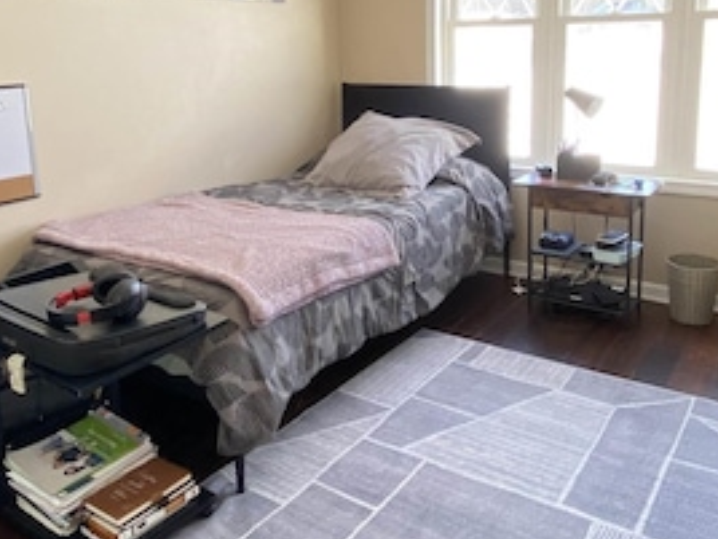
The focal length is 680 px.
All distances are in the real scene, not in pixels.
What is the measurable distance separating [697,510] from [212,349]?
4.78 feet

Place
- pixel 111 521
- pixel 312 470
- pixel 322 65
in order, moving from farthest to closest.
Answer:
1. pixel 322 65
2. pixel 312 470
3. pixel 111 521

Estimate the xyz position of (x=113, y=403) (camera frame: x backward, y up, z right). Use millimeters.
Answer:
(-2277, -388, -754)

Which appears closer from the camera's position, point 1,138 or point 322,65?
point 1,138

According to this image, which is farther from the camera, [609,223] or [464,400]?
[609,223]

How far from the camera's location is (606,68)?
3.24 m

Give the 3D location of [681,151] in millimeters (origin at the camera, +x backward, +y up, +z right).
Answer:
(-3138, 586, 1577)

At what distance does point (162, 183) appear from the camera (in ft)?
10.5

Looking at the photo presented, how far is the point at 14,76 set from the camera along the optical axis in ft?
8.38

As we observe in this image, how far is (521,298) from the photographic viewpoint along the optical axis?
3.46m

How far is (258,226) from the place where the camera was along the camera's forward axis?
2.65 metres

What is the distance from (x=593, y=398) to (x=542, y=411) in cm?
22

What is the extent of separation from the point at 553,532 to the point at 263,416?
0.87m

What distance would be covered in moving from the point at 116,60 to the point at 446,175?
5.25ft

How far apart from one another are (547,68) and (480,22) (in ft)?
1.51

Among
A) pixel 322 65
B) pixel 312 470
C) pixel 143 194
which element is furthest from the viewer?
pixel 322 65

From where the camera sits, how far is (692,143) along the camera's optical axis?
3.11 metres

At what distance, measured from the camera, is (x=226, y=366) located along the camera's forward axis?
2.10 meters

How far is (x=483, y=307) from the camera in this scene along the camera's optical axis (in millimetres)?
3395

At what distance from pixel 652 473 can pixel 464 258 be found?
1318 millimetres

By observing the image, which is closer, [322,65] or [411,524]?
[411,524]

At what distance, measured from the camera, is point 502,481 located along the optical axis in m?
2.15

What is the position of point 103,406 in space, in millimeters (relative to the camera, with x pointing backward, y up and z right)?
(-2237, -389, -773)
